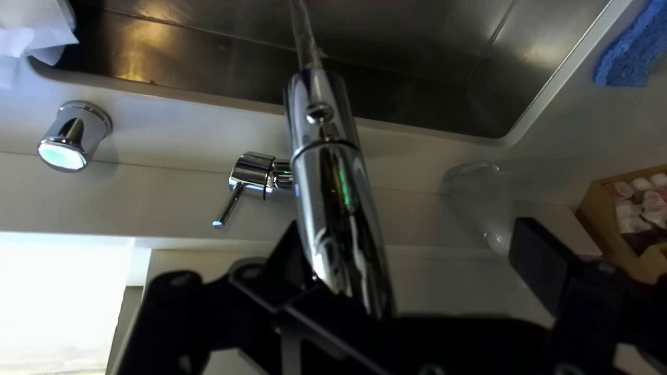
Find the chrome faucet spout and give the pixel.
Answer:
[333,198]

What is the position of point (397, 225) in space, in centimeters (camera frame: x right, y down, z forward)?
(8.2, 5.0, 51.4)

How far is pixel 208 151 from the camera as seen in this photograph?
445 millimetres

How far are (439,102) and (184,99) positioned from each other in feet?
1.227

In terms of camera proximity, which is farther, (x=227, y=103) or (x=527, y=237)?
(x=227, y=103)

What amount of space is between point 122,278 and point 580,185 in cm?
68.8

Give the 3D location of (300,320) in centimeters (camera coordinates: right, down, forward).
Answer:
(-0.9, 3.2, 9.2)

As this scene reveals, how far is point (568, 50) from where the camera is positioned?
46.7 centimetres

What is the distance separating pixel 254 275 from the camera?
0.112 metres

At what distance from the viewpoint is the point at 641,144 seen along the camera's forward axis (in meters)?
0.584

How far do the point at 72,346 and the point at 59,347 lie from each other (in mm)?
15

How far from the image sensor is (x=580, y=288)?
0.323 feet

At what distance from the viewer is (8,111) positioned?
368mm

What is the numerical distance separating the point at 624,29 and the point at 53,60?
1.886 feet

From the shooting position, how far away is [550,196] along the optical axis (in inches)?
25.41

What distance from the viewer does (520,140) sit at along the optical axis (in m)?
0.530

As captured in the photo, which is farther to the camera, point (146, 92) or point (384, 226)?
point (384, 226)

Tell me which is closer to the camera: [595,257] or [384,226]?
[384,226]
